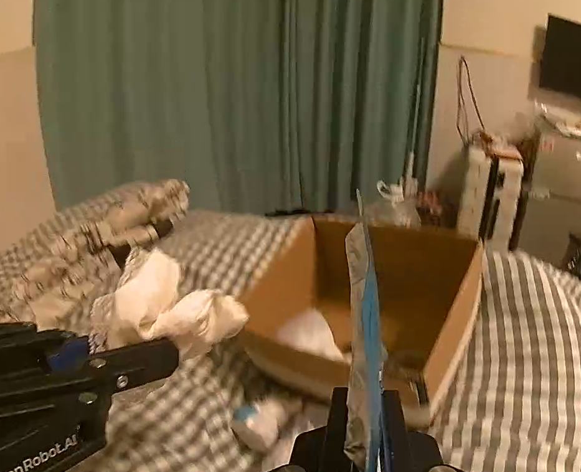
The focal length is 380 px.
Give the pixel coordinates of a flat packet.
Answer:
(366,319)

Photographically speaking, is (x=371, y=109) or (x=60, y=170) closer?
(x=60, y=170)

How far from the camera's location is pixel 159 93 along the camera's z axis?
4.503ft

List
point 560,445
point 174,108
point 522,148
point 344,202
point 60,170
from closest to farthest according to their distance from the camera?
point 560,445, point 60,170, point 174,108, point 522,148, point 344,202

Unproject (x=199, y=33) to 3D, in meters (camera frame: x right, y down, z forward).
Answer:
(-0.425, -0.880, 1.478)

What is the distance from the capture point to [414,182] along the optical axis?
2.181m

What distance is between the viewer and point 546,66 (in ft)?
5.045

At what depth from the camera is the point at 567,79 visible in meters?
1.503

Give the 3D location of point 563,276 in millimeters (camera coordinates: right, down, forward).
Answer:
(466, 54, 540)

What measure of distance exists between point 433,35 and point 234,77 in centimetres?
107.8

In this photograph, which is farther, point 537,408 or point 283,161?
point 283,161

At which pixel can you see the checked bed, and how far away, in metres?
(550, 357), 0.314 metres

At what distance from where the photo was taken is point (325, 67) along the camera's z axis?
2145 millimetres

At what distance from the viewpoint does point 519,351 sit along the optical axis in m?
0.341

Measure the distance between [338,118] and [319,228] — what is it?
1.884 meters

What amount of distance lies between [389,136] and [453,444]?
210.6 centimetres

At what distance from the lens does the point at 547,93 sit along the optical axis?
1.615 metres

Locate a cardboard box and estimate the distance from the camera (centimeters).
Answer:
(452, 330), 30.7 centimeters

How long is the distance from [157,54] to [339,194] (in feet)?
4.795

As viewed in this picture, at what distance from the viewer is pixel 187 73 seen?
1479 millimetres
